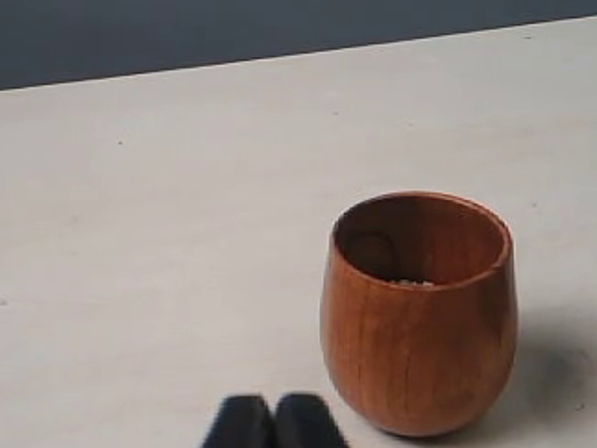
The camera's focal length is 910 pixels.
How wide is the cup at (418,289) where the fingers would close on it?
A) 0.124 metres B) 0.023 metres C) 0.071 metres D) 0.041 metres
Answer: C
